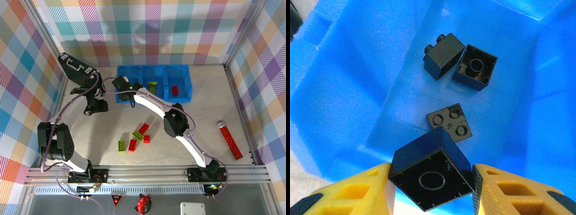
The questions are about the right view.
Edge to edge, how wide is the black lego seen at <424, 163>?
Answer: 0.036 meters
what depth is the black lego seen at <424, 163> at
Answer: 0.083 meters
